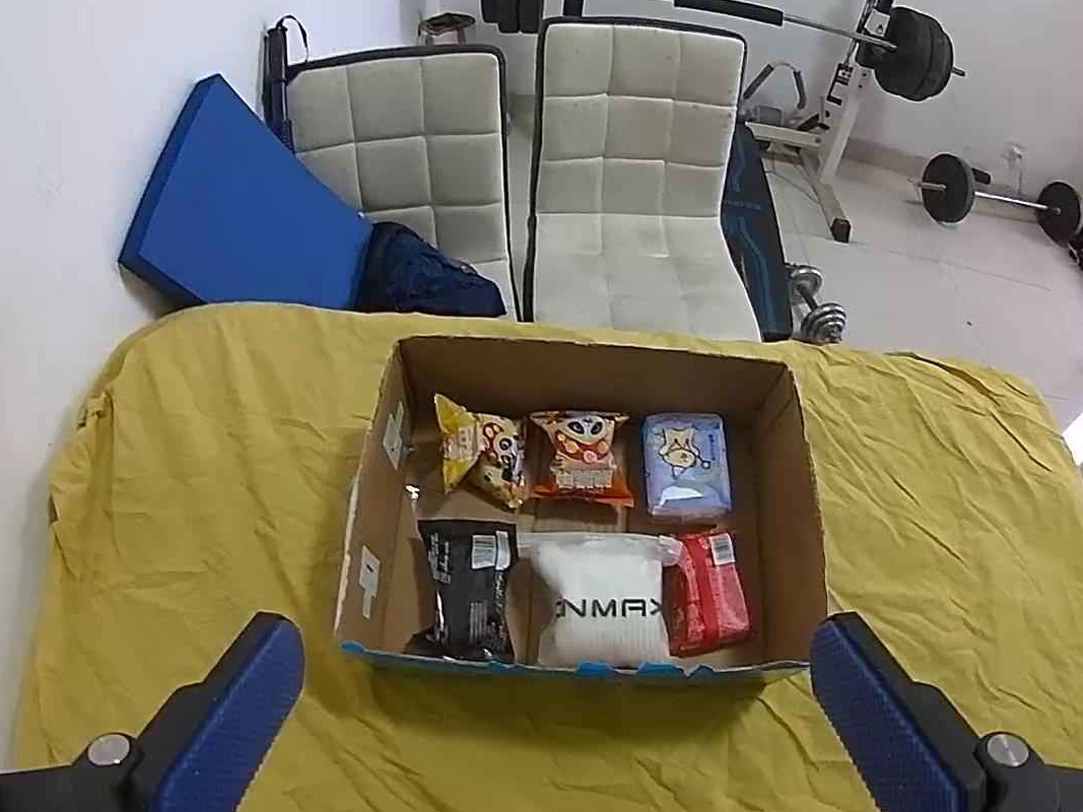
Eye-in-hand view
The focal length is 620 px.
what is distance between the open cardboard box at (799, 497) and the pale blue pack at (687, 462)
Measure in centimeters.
10.5
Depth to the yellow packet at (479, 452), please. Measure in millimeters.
505
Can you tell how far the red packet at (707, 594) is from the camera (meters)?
0.468
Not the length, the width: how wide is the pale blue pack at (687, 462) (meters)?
0.075
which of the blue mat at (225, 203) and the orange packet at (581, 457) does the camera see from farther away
blue mat
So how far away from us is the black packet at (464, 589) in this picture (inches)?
18.5
